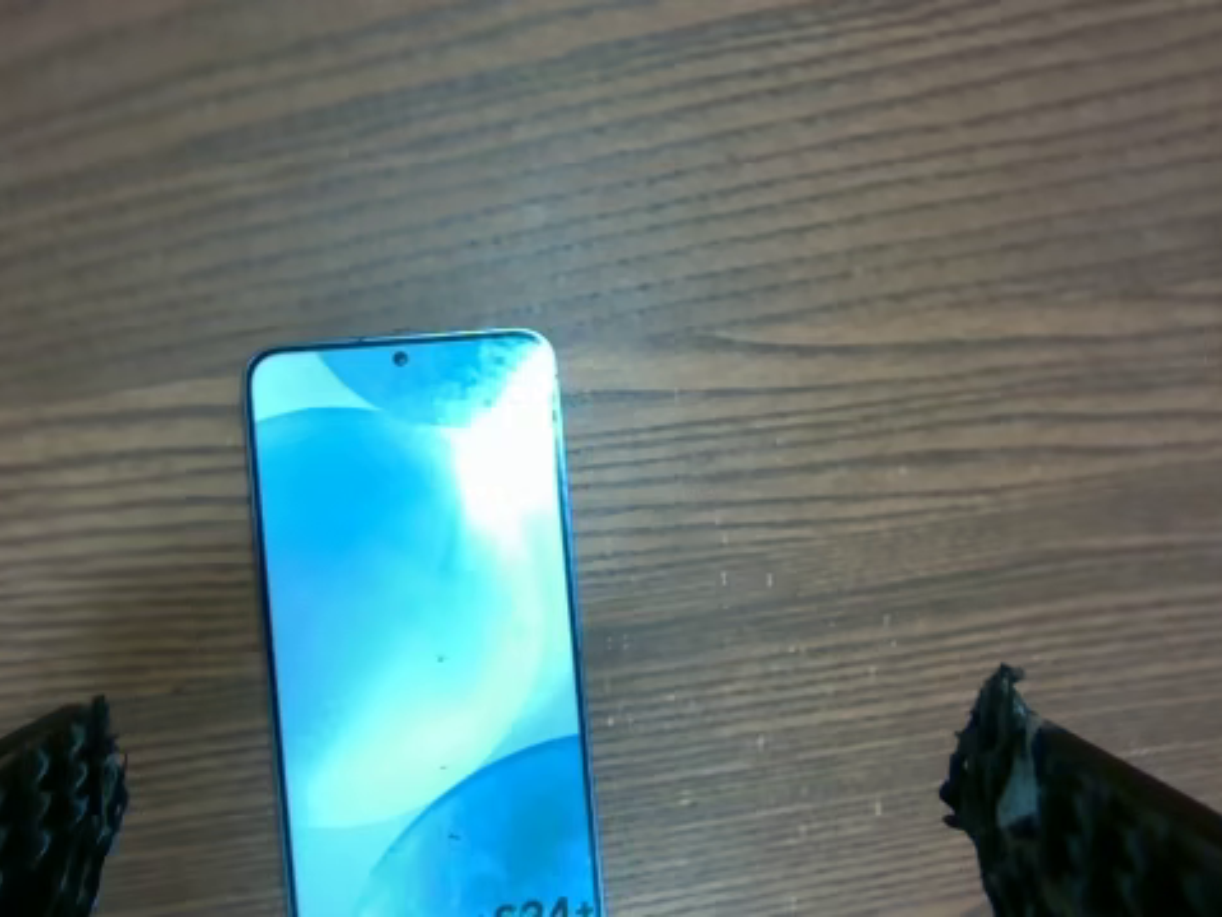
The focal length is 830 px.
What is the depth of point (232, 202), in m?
0.205
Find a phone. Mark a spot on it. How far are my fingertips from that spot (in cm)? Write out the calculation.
Where the fingertips would meet: pixel (505, 752), depth ≈ 9.5 cm
Phone: pixel (423, 640), depth ≈ 20.3 cm
Ahead = object depth − fingertip depth = 20.3 − 9.5 = 10.8 cm
Right of the fingertips ≈ -2.1 cm
Down from the fingertips ≈ 1.0 cm
Total distance = √(ahead² + right² + down²) = √(10.8² + (-2.1)² + 1.0²) = 11.0 cm
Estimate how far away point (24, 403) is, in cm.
19.7
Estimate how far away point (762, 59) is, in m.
0.225
